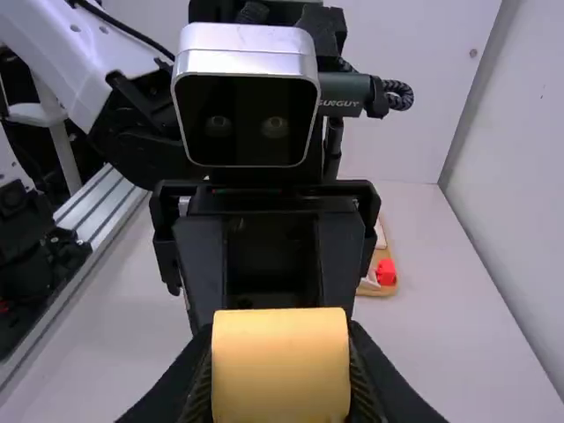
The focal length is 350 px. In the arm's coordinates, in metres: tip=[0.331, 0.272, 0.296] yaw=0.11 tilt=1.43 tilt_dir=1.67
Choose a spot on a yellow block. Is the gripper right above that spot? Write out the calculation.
Yellow block: at (280, 360)
Spot straight below the gripper: (285, 342)
Offset right in the image ≈ -0.002 m
Offset up in the image ≈ -0.014 m
Image right, in the arm's axes = (cos(yaw), sin(yaw)) = (cos(0.11), sin(0.11)) = (0.994, 0.110)
Image up, in the arm's axes = (-sin(yaw), cos(yaw)) = (-0.110, 0.994)
Move = offset right × image right + offset up × image up = -0.002 × (0.994, 0.110) + (-0.014) × (-0.110, 0.994) = (0.000, -0.014) m
Goal = tip + move = (0.331, 0.272) + (0.000, -0.014) = (0.331, 0.258) m
Length of the move = √(0.000² + (-0.014)²) = 0.014 m
Lined up (within 0.02 m)? 0.014 < 0.02, so yes
